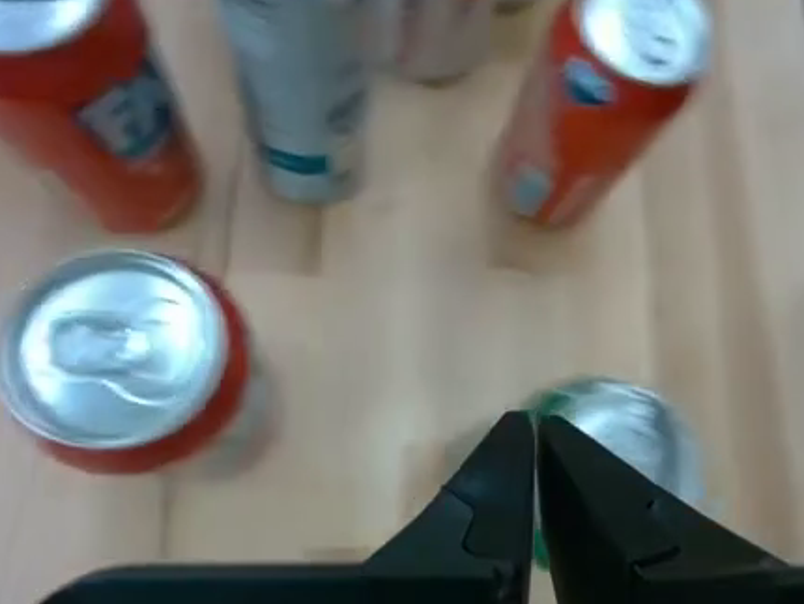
Measuring distance in pixels from the image's bottom edge, which of the red can @ (621, 58) or the green soda can @ (614, 410) is farther? The red can
To keep the red can @ (621, 58) in the shot while discarding one half, left or right, which half goes? Left
Taking error as where the robot ended minus where it should be, in image x increasing rightward: if it should be at the red can @ (621, 58) but ended at the white can @ (294, 28), is the error positive or negative? Negative
Taking x as the pixel column, increasing rightward, which object would argmin over x return: the green soda can @ (614, 410) or the white can @ (294, 28)? The white can
To centre the green soda can @ (614, 410), which direction would be counterproductive to pan, right or left? Left
Taking the top-left corner as the origin, which would have the maximum y pixel coordinate, the red can @ (621, 58) or the green soda can @ (614, 410)? The green soda can
